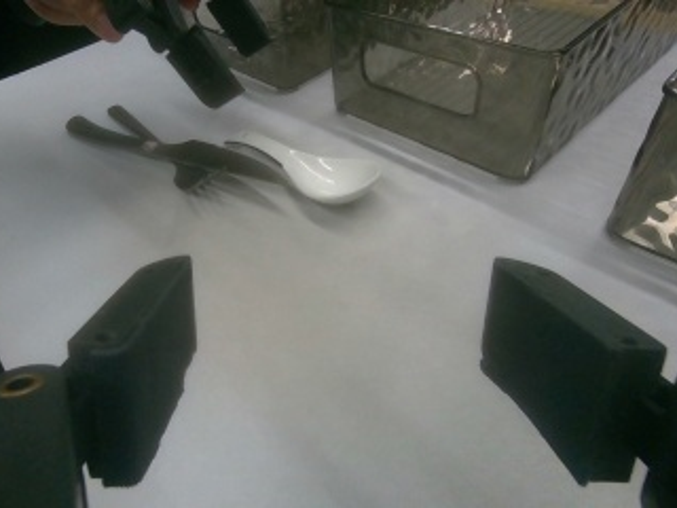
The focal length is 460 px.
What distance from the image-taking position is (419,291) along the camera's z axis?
0.23 meters

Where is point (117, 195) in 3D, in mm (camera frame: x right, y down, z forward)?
(-147, -39, 294)

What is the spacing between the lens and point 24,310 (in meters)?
0.23

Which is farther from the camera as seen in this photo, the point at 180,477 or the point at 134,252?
the point at 134,252

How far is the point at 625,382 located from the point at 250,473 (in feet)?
0.46

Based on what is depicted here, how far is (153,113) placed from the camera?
1.197 ft

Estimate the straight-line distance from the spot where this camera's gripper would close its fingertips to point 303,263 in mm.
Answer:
131

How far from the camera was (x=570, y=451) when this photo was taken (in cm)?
8.1

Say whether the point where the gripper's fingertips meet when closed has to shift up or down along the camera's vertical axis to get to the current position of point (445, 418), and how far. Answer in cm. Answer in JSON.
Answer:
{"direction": "down", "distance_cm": 5.7}

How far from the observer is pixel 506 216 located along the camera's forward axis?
0.26 metres

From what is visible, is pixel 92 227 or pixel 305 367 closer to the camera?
pixel 305 367

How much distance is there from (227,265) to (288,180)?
7.1 cm

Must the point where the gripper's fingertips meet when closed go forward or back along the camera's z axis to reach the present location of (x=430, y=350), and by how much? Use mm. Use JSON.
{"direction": "forward", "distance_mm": 90}

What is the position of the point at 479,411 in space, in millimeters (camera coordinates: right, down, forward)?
(54, 61, 183)

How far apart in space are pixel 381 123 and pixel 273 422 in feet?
0.70

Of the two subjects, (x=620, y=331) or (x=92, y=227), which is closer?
(x=620, y=331)

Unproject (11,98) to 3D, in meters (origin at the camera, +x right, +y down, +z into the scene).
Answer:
(-0.308, -0.147, 0.404)

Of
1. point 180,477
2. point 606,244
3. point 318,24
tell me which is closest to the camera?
point 180,477

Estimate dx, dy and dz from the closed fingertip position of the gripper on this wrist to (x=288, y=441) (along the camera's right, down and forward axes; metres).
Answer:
(-0.018, 0.067, 0.066)

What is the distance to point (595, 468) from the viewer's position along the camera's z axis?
0.08 m

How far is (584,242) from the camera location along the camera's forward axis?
0.24 metres

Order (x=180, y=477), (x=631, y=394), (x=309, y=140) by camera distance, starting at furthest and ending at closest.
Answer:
(x=309, y=140) → (x=180, y=477) → (x=631, y=394)

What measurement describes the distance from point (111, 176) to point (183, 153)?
5.5cm

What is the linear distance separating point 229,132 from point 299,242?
0.434 ft

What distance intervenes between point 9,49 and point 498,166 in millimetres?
1118

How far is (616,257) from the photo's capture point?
0.761 feet

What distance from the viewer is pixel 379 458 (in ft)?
0.57
